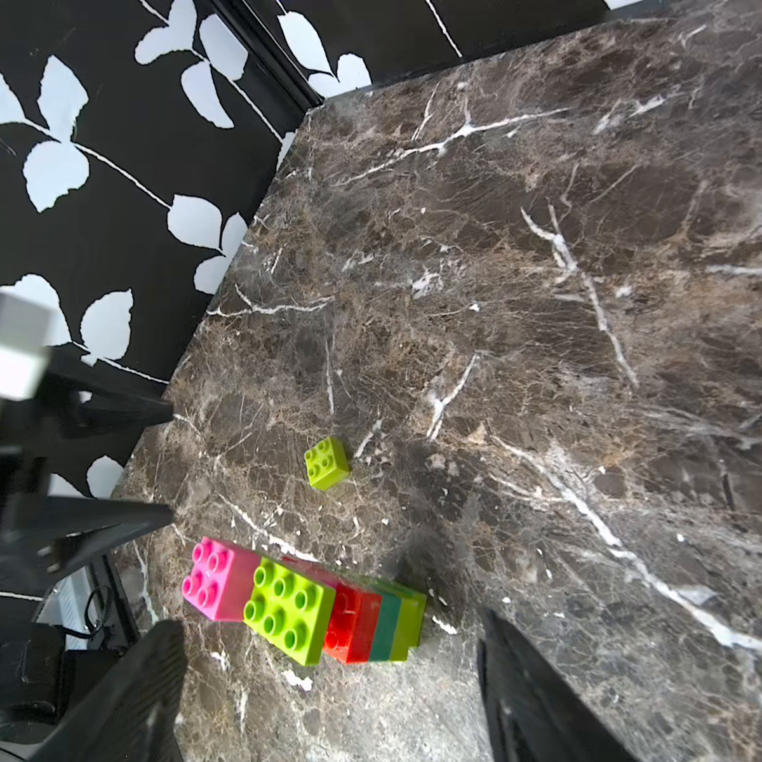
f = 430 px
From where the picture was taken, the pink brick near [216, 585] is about 9 in away.
